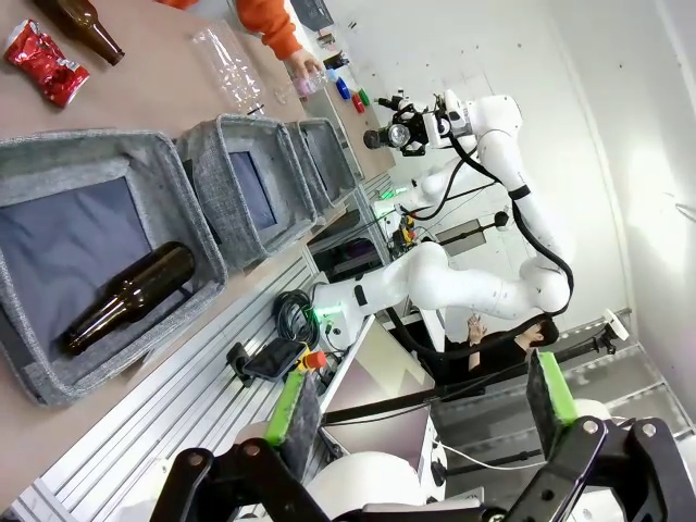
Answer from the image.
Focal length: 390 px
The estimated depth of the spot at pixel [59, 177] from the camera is 1.1 ft.
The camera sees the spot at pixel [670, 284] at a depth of 7.7 ft.
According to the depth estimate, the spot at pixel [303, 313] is 3.4 ft from the camera.
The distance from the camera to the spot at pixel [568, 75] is 8.8 ft.
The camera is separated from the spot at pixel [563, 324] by 11.6 ft.
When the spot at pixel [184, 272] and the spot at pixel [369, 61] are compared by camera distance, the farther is the spot at pixel [369, 61].
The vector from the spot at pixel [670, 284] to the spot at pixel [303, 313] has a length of 9.6 ft.
